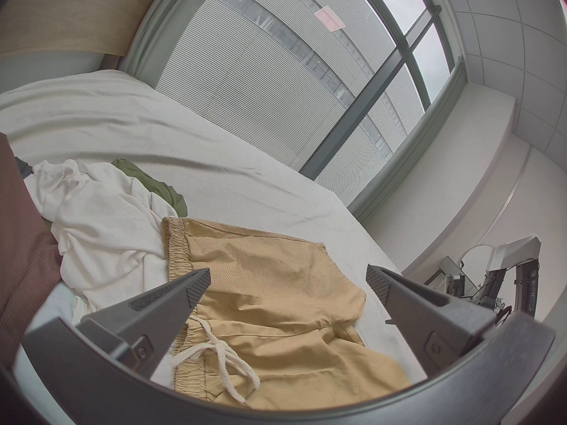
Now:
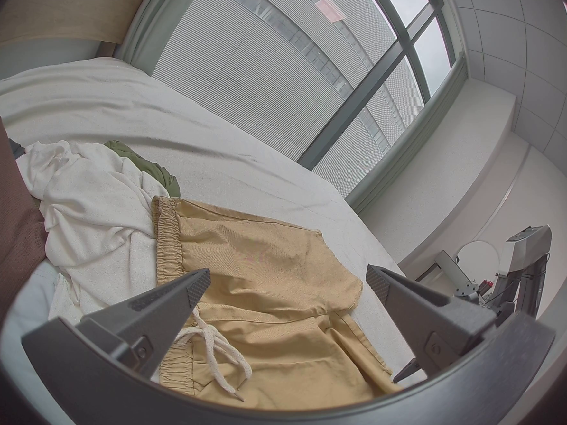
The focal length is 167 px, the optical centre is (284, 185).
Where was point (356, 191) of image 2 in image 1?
[359, 199]
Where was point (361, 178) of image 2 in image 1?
[363, 186]
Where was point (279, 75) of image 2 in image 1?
[280, 87]
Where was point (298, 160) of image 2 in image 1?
[300, 170]
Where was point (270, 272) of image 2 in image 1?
[275, 286]
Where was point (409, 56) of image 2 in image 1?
[409, 64]
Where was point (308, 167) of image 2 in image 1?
[311, 176]
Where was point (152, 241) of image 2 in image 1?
[163, 262]
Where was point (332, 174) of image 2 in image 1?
[335, 183]
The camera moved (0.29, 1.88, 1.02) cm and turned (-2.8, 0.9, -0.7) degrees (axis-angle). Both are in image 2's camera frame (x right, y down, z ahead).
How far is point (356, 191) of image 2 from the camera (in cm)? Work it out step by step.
Same point in image 1: (359, 199)
Lens distortion: small
With the camera's turn undone = (359, 199) rotated by (2.8, -0.9, 0.7) degrees = (356, 192)
Disparity in y = 192 - 191 = 1 px, too small to triangulate
Depth: about 175.2 cm
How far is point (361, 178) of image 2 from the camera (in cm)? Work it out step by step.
Same point in image 1: (363, 186)
Lens distortion: too large to triangulate
Depth: about 181.0 cm
